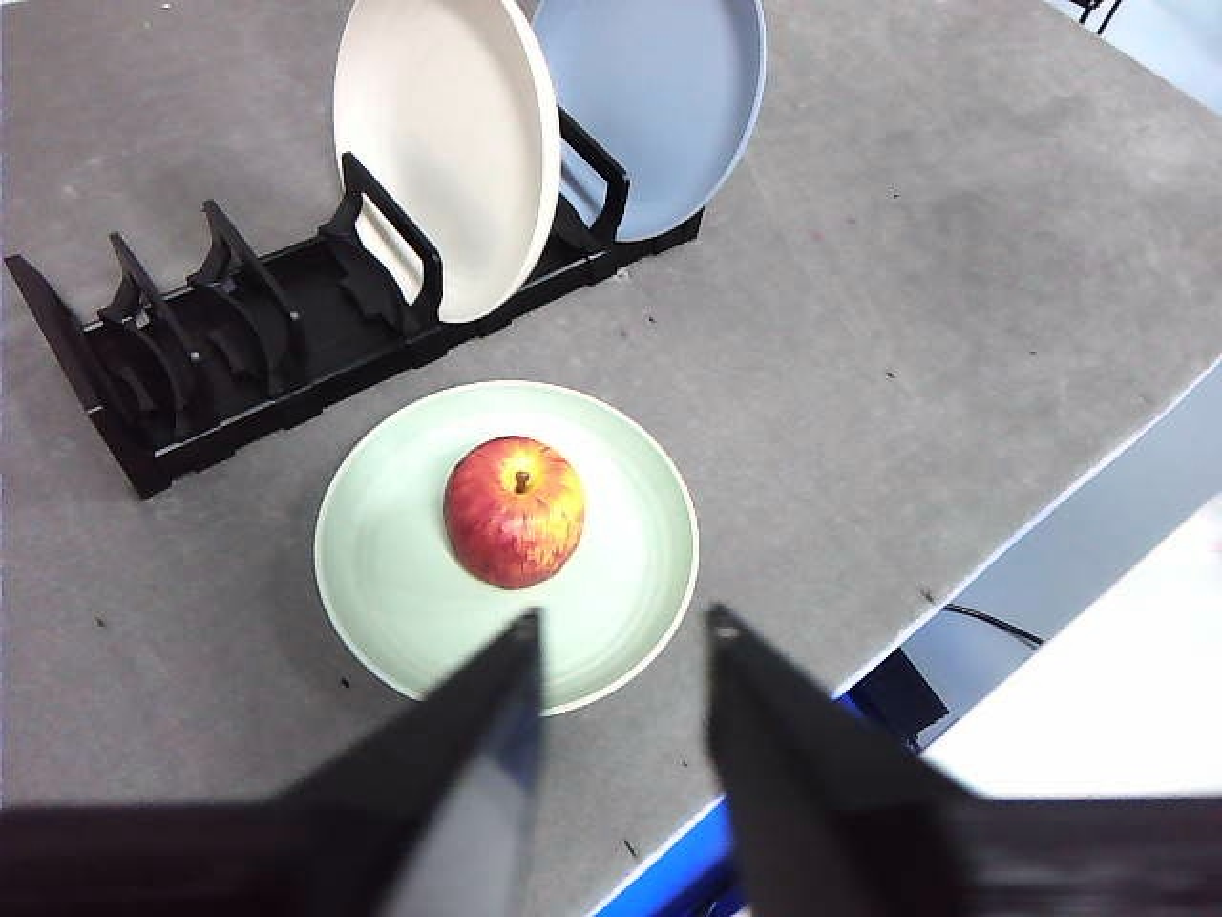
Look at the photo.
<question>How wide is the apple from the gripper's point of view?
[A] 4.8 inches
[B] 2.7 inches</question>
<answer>[B]</answer>
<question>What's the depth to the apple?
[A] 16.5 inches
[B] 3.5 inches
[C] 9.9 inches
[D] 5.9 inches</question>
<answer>[A]</answer>
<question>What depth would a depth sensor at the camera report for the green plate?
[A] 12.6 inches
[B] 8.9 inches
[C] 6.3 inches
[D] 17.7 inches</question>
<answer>[D]</answer>
